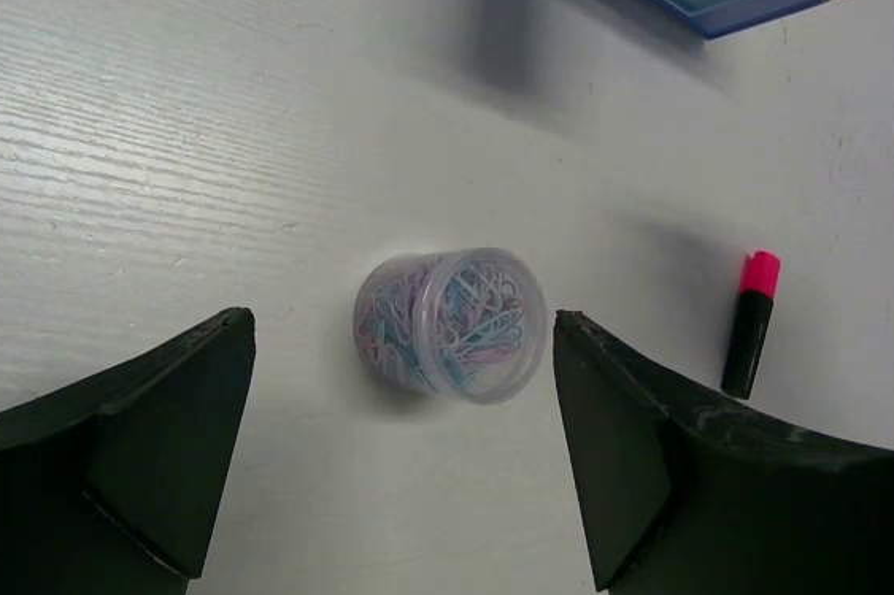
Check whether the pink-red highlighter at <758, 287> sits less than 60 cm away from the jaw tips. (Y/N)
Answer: Y
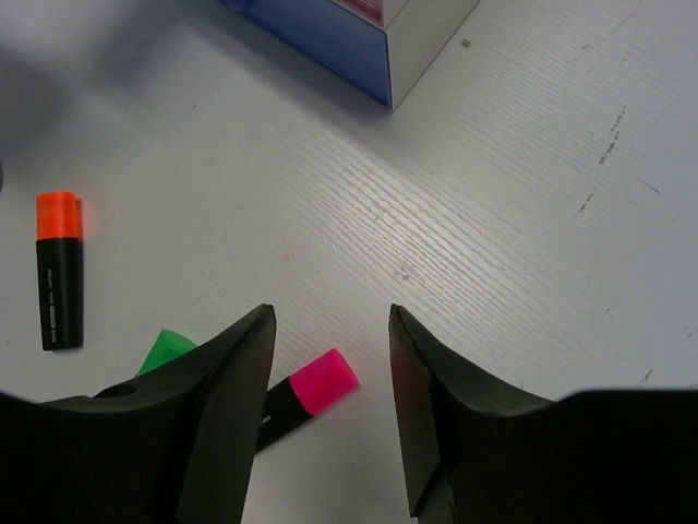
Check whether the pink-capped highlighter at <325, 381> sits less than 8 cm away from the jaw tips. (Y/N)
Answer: N
